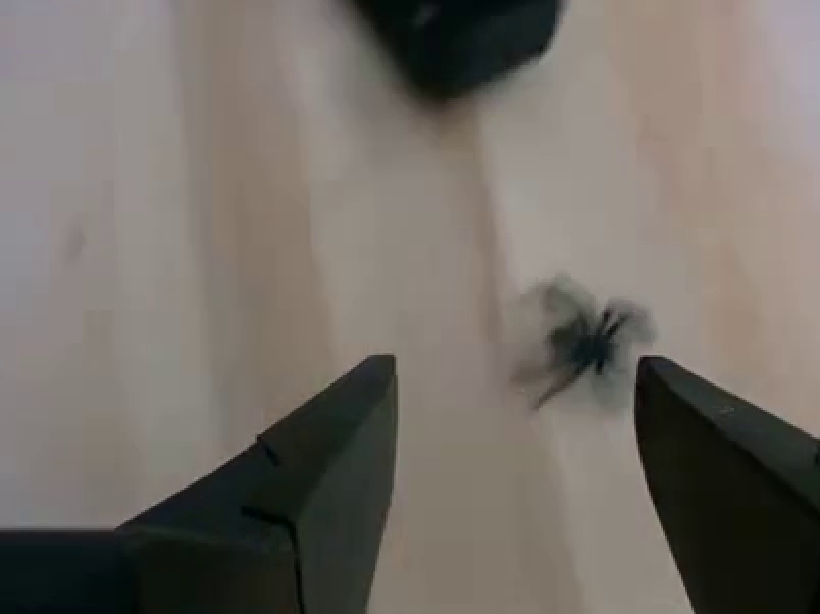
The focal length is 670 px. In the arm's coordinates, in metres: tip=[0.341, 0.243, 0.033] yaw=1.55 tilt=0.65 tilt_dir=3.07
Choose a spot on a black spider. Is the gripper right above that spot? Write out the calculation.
Black spider: at (588, 339)
Where the gripper would land: (511, 421)
Error right in the image ~ 0.019 m
Error up in the image ~ 0.018 m
Image right, in the arm's axes = (cos(yaw), sin(yaw)) = (cos(1.55), sin(1.55)) = (0.021, 1.000)
Image up, in the arm's axes = (-sin(yaw), cos(yaw)) = (-1.000, 0.021)
Move = error right * image right + error up * image up = 0.019 * (0.021, 1.000) + 0.018 * (-1.000, 0.021) = (-0.018, 0.019) m
New position = tip + move = (0.341, 0.243) + (-0.018, 0.019) = (0.323, 0.262) m
Distance to move = sqrt((-0.018)**2 + 0.019**2) = 0.026 m
Lined up (within 0.02 m)? 0.026 >= 0.02, so no
